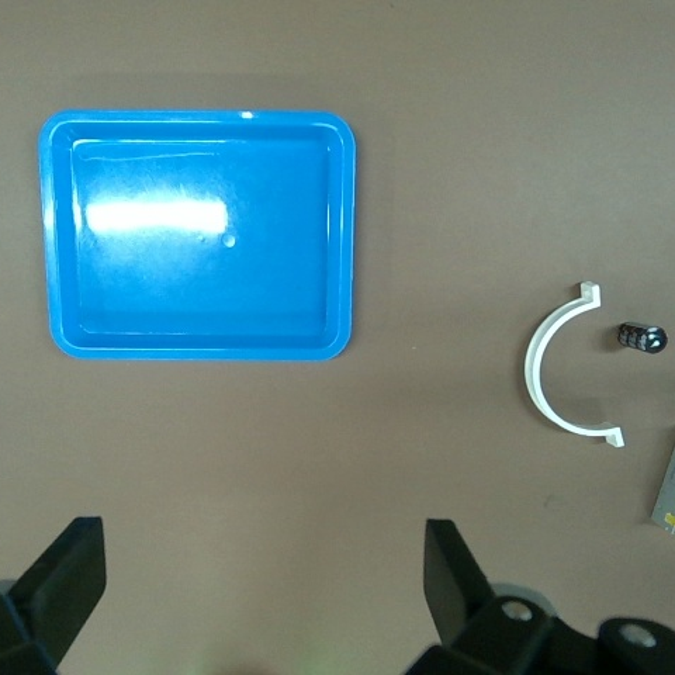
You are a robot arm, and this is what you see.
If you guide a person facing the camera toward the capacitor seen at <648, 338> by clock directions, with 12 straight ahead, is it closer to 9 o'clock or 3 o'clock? 9 o'clock
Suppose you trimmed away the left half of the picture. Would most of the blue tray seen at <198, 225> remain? no
